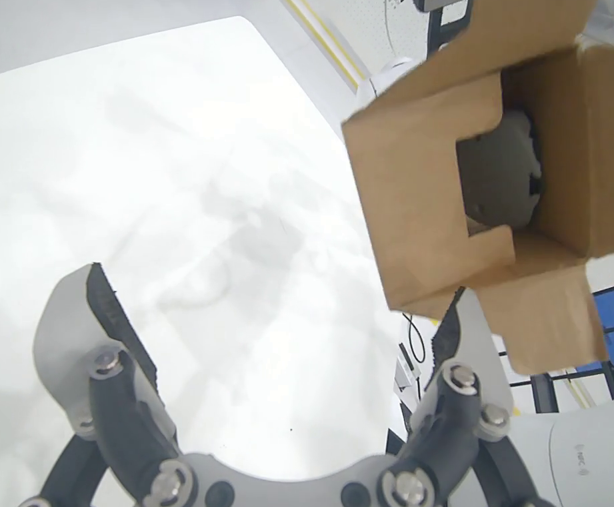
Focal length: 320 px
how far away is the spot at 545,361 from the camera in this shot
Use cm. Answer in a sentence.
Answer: Looking through the camera, the spot at 545,361 is about 12.9 centimeters away.
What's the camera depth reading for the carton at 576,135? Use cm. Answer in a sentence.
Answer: Measured from the camera, the carton at 576,135 is 11.3 centimeters away.
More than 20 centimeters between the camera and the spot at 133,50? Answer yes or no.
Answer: Yes
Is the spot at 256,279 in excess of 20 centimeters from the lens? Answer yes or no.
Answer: Yes
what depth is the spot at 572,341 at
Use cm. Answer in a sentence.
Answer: The distance from the camera to the spot at 572,341 is 12.6 centimeters.
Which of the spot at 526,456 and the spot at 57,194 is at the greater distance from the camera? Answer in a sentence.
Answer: Between the spot at 57,194 and the spot at 526,456, the one that lies farther from the camera is the spot at 526,456.
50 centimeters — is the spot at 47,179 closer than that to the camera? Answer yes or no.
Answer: Yes
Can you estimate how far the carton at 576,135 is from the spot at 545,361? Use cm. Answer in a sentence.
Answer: The 3D distance between the spot at 545,361 and the carton at 576,135 comes to 8.7 centimeters.
